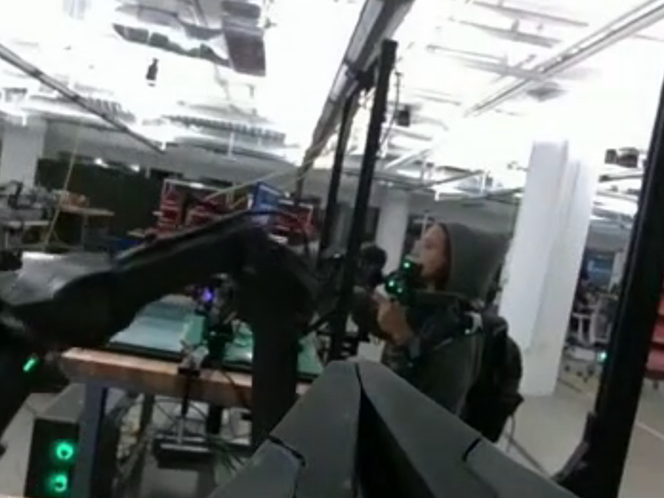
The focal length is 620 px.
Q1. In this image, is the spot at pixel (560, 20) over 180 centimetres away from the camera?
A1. Yes

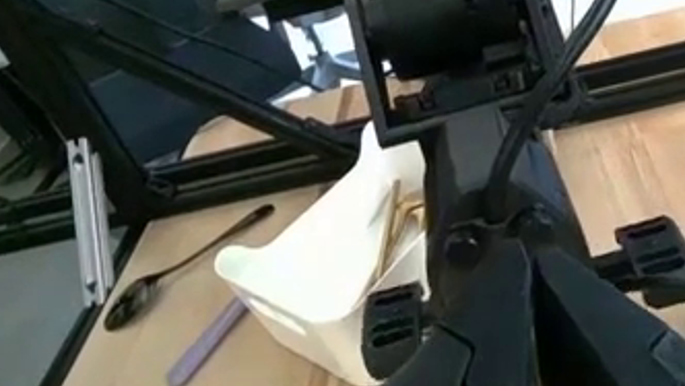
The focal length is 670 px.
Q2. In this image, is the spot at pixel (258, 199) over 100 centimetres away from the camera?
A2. No

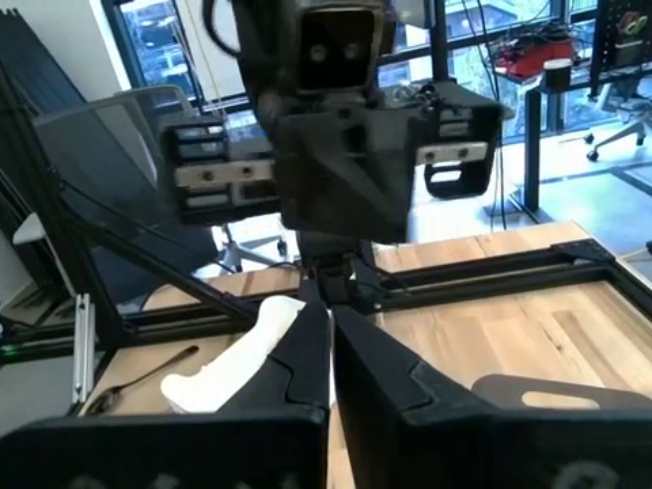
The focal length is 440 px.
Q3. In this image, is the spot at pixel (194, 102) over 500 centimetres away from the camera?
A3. No

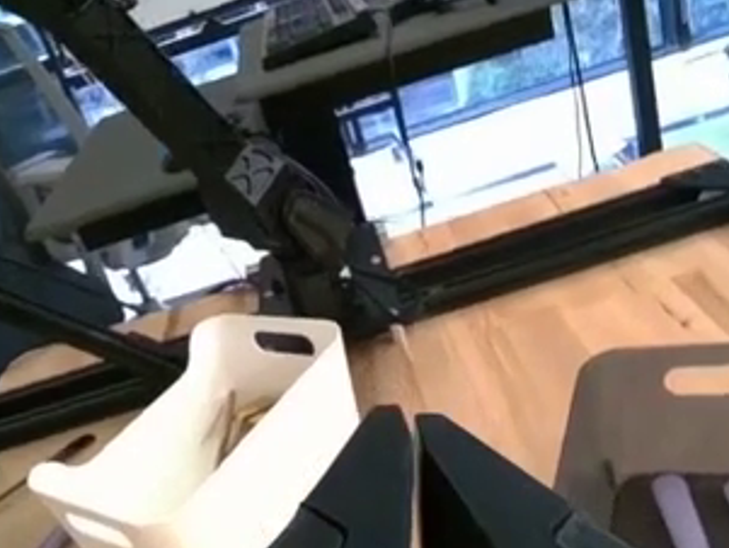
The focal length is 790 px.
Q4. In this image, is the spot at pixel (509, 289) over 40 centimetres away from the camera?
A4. Yes

